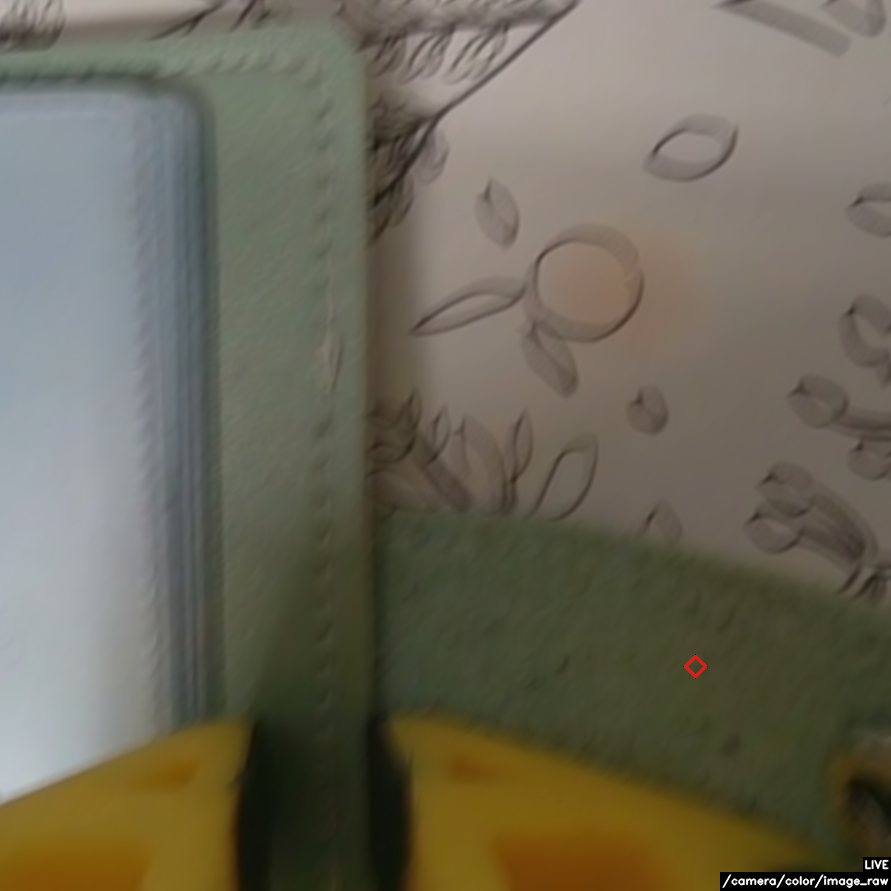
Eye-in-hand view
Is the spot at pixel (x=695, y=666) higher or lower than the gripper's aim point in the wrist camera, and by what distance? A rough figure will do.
2 centimeters up.
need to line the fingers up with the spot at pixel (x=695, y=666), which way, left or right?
Right.
